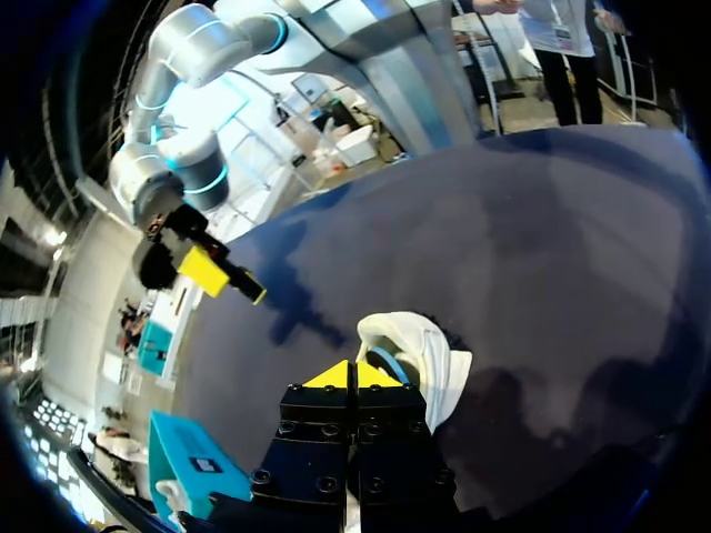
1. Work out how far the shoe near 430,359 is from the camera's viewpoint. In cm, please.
About 15.1 cm.
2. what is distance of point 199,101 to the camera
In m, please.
About 1.218 m.
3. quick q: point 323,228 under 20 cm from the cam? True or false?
False.
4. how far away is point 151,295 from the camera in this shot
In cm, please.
About 277.8 cm.
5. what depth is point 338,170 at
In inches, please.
About 90.5 in.
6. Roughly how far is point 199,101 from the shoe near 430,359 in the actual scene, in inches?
About 87.9 in.
